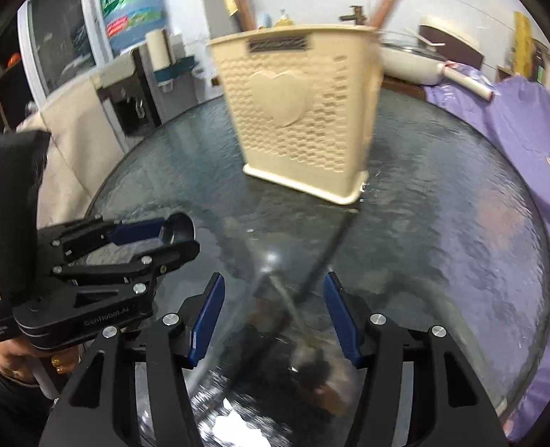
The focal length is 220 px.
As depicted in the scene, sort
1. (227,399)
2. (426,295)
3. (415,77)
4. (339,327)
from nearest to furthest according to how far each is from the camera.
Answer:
(339,327), (227,399), (426,295), (415,77)

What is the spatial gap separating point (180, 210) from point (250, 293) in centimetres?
13.2

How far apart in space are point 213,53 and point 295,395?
0.269m

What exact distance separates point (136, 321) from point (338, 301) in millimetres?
101

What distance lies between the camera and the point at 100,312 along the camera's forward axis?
2.80 inches

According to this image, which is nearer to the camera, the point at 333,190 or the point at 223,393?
the point at 223,393

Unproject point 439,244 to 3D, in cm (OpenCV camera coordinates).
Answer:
(15.2, 2.0, 16.2)

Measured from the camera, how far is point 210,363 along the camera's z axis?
12.8cm

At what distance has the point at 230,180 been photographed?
25.4 cm

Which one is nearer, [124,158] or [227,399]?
[227,399]

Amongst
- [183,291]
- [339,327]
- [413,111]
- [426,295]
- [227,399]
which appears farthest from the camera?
[413,111]

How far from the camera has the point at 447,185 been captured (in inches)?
8.16

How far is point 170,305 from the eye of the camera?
0.160 metres

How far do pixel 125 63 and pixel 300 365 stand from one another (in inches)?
38.84

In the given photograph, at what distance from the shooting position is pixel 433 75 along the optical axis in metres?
0.424

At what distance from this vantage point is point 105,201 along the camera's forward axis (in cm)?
27.4

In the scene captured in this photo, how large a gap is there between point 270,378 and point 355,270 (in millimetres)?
102

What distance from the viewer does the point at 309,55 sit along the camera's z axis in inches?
4.41

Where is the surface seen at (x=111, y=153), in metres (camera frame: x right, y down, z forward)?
(-0.828, -0.352, 0.846)

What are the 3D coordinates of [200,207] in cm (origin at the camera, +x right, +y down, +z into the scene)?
(-8.1, -1.7, 23.0)

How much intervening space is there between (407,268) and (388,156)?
0.164m

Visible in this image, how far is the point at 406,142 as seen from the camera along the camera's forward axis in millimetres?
274

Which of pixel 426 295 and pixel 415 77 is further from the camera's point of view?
pixel 415 77
